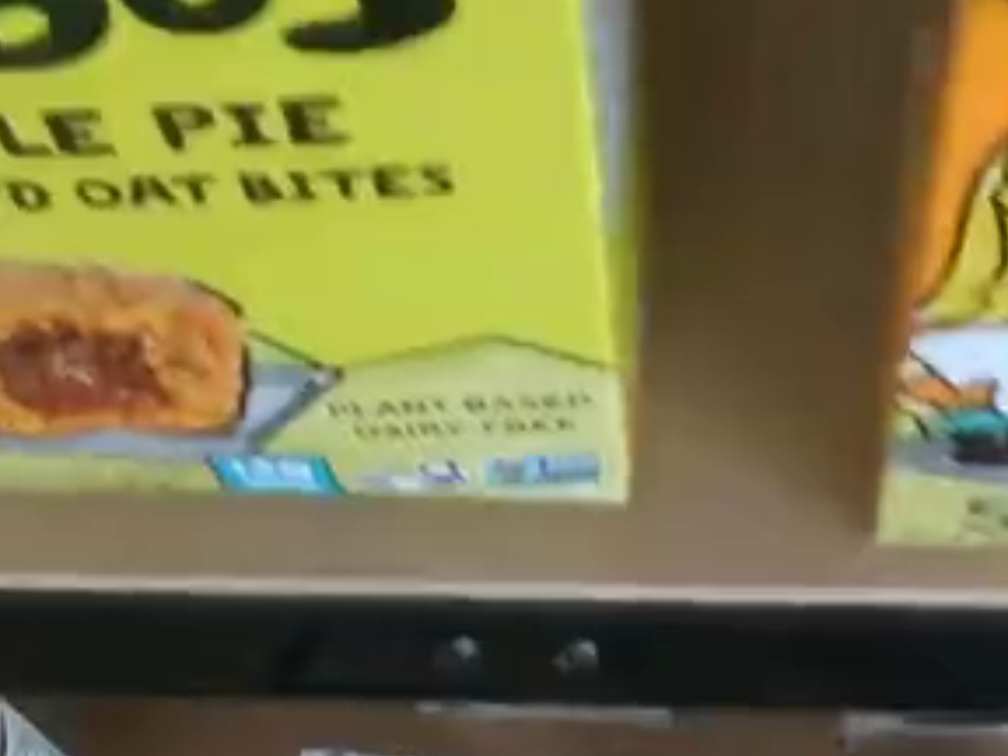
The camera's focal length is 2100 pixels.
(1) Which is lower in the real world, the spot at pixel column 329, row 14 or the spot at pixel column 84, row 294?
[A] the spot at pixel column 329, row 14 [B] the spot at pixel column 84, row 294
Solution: B
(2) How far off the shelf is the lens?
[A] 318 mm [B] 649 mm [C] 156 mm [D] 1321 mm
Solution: A
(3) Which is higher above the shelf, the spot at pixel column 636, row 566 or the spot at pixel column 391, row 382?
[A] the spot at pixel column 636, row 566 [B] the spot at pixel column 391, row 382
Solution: B
